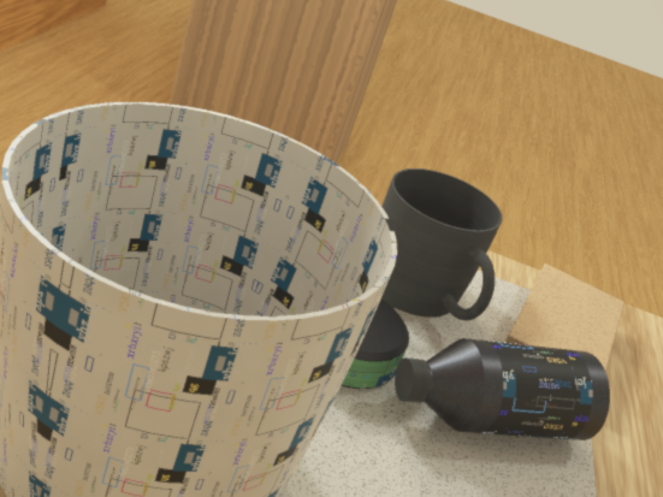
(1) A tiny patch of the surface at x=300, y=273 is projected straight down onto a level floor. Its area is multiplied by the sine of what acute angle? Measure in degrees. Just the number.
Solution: 3
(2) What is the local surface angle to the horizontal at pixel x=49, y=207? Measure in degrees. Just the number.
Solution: 87
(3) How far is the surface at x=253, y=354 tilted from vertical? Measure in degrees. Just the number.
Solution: 0
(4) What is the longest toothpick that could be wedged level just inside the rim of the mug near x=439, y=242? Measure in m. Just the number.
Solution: 0.095
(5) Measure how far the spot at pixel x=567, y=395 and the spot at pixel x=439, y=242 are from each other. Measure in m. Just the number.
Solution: 0.155
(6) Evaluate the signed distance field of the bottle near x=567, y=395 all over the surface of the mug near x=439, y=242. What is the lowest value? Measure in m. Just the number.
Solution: 0.045
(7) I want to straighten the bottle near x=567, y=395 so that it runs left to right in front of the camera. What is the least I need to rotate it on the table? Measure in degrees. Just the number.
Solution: 13
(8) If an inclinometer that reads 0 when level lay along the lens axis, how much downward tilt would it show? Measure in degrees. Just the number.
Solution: 30
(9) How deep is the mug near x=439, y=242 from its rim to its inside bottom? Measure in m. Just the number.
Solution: 0.091
